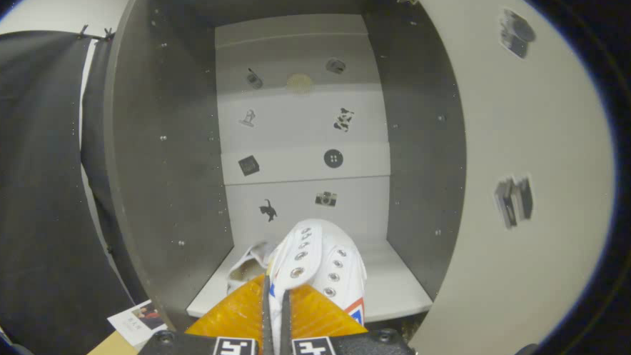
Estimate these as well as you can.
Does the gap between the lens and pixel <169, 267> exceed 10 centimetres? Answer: yep
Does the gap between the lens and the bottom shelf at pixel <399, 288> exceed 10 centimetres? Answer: yep
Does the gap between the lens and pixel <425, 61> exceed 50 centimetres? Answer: nope
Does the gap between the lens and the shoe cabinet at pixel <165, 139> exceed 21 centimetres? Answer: yep
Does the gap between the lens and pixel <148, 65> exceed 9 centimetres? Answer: yep
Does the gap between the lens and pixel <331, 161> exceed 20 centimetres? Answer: yep
